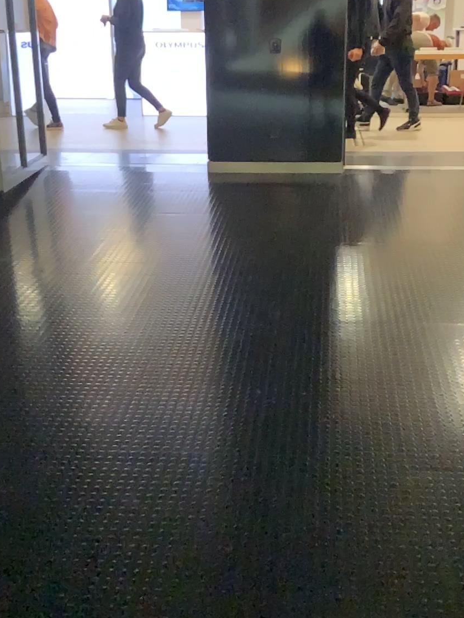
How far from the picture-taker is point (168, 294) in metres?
4.33

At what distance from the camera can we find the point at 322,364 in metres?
3.54

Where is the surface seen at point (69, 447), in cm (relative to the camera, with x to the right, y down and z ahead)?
(-54, 46, 299)

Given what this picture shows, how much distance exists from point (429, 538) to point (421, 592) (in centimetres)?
24

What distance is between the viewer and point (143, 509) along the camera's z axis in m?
2.64

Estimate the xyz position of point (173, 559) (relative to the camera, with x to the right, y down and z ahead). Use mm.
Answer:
(-160, 679, 2412)

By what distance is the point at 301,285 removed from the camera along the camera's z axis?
14.3 ft

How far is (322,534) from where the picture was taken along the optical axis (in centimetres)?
250

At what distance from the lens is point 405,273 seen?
4.50m

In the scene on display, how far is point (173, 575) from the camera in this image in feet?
7.70

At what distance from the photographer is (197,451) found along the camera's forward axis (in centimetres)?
294

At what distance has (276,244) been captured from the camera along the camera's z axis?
196 inches

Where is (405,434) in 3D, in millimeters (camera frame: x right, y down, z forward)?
(591, 430, 2996)
